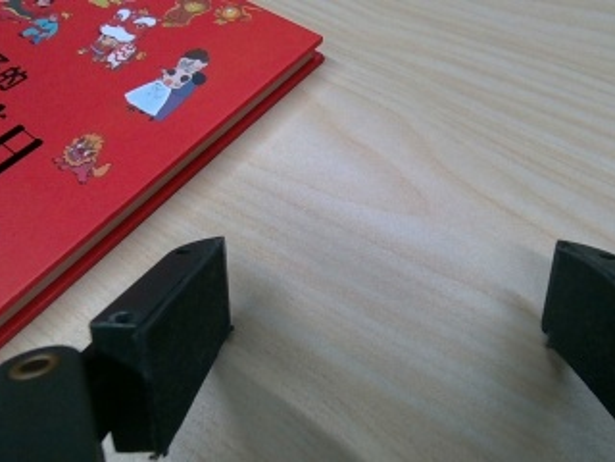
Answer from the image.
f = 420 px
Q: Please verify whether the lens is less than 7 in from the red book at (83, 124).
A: yes
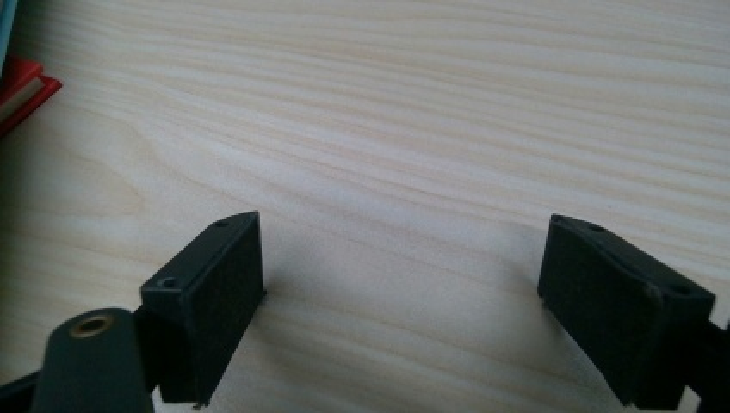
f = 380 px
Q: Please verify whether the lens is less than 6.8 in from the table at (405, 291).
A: yes
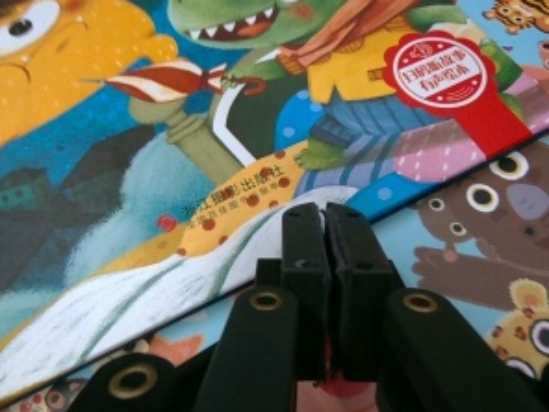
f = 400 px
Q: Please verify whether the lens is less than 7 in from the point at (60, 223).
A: yes
